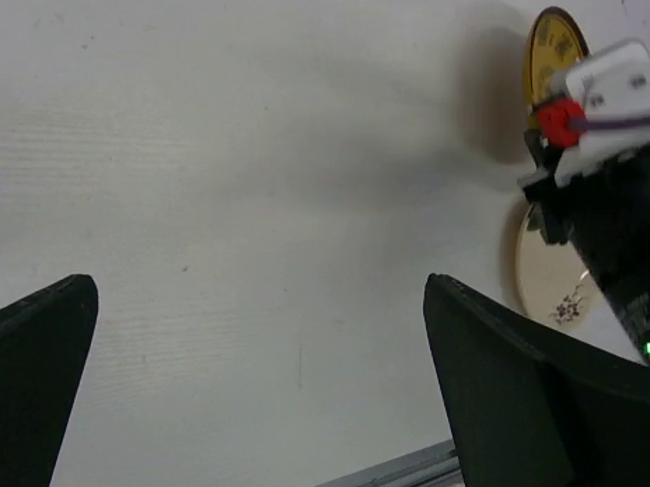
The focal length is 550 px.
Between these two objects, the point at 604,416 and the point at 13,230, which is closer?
the point at 604,416

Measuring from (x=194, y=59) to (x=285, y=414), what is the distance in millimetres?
237

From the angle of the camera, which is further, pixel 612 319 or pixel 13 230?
pixel 612 319

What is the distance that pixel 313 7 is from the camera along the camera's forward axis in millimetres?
369

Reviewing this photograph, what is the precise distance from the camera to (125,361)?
0.301 metres

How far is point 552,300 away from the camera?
565mm

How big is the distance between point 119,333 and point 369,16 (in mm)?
282

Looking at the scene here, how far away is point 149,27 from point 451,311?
25.3 centimetres

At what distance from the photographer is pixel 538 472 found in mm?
90

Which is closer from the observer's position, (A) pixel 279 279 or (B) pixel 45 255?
(B) pixel 45 255

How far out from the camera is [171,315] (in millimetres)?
317

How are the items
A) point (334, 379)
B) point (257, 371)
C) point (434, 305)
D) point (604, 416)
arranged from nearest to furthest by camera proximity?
point (604, 416), point (434, 305), point (257, 371), point (334, 379)

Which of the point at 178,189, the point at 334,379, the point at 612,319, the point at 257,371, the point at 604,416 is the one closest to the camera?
the point at 604,416

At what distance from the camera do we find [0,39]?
25.2 cm

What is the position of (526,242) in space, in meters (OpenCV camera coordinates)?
(0.187, -0.001, 0.529)

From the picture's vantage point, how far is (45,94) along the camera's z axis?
0.874 ft

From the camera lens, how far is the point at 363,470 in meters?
0.420

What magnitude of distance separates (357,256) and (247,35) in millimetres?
172

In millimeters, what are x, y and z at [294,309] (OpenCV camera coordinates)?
(-21, 45, 372)

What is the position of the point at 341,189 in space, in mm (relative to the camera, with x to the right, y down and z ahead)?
(11, -39, 392)

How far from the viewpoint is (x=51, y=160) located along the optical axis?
270 mm

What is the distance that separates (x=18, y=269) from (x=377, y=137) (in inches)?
10.23

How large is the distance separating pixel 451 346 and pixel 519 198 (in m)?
0.429
